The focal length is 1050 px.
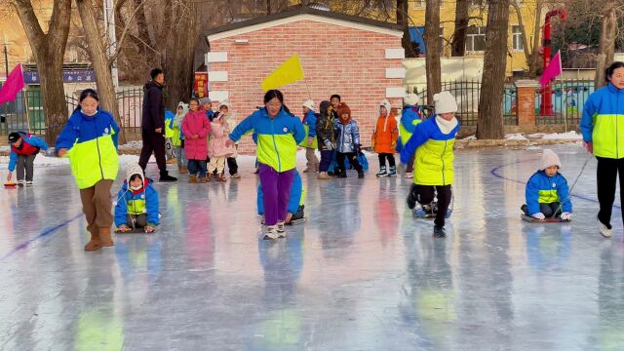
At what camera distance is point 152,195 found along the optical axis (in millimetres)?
11305

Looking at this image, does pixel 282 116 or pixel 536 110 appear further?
pixel 536 110

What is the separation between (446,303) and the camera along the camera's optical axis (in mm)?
7402

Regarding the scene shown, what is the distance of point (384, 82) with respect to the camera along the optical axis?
2692cm

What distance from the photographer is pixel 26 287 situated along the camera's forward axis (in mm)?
8500

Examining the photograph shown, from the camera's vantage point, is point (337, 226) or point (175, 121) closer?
point (337, 226)

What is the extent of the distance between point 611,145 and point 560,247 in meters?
1.10

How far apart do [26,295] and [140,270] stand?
1.23 meters

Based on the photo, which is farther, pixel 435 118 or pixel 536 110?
pixel 536 110

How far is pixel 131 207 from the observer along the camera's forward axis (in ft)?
37.4

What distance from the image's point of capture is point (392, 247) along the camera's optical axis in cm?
1012

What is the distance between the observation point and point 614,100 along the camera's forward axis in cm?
1002

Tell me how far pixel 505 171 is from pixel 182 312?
1275 centimetres

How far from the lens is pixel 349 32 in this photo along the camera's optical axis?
26.9 metres

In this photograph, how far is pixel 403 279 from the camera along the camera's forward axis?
8.40 m

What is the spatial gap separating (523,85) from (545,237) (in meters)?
21.0

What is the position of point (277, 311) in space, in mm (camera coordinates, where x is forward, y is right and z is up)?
(7277, -241, -945)

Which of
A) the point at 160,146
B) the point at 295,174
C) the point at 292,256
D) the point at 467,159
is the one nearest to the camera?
the point at 292,256

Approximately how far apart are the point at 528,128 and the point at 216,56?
10.0m

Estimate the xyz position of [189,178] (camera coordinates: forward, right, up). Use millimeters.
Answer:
(18125, -2118, -59)

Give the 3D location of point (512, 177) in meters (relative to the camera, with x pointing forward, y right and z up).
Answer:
(17.61, 3.37, -0.04)

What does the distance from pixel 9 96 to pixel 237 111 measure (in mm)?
6613

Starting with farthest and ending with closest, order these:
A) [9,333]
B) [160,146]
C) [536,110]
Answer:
[536,110], [160,146], [9,333]
